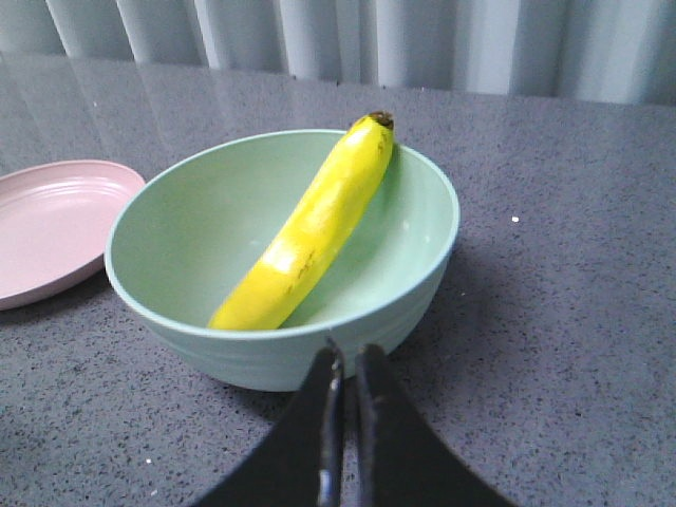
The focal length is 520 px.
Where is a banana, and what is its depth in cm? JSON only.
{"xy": [308, 242], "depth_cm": 32.7}
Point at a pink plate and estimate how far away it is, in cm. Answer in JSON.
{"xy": [59, 208], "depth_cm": 48.8}
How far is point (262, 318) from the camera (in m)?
0.314
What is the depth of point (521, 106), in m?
0.599
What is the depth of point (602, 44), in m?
0.574
